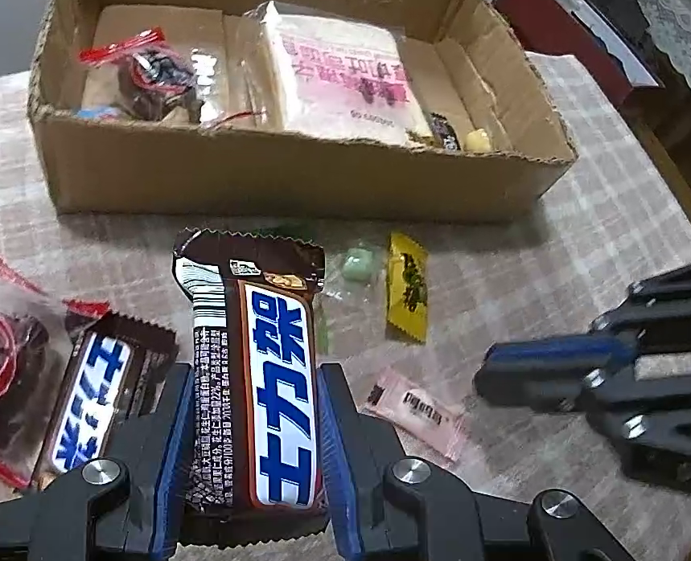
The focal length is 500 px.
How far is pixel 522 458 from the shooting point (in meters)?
0.21

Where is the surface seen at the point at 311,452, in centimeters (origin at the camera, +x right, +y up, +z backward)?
(-0.7, -3.9, -10.8)

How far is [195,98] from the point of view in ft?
0.65

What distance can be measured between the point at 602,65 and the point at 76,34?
2.506 feet

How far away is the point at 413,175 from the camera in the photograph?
8.17 inches

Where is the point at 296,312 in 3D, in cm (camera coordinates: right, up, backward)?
(-1.2, -0.8, -12.0)

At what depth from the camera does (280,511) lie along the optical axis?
10.3cm

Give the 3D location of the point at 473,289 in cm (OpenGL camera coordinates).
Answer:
(6.7, -0.5, -25.2)

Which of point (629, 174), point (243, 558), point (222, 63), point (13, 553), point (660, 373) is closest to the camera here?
point (13, 553)

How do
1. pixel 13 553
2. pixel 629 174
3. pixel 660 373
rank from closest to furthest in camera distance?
1. pixel 13 553
2. pixel 660 373
3. pixel 629 174

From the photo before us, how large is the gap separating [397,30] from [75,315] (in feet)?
0.94

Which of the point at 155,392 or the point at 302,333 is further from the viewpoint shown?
the point at 155,392

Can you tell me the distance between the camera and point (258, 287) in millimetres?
119

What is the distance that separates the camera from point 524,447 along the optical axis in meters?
0.22

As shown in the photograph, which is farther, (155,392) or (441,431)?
(441,431)

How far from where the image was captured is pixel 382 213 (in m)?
0.24

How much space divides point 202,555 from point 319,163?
15.2 cm

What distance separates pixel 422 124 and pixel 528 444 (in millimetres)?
164

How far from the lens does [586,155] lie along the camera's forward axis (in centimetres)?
36.4

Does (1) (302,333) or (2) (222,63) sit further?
(2) (222,63)

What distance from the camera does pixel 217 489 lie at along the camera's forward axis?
0.321ft

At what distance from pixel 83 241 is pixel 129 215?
0.079 ft

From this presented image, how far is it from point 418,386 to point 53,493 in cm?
16.9
